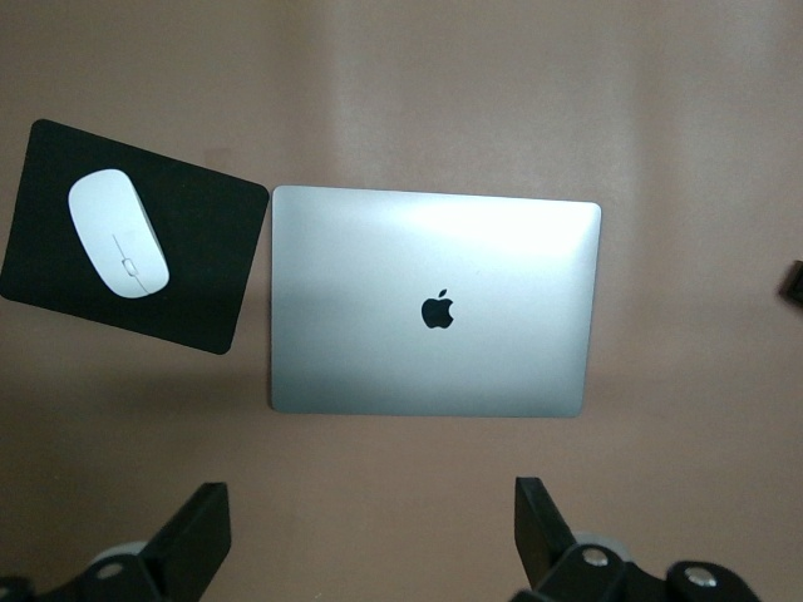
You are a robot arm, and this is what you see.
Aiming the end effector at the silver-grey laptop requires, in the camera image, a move up.
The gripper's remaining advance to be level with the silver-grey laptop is 29.5 centimeters.
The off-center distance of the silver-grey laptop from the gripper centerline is 2.5 centimeters right.
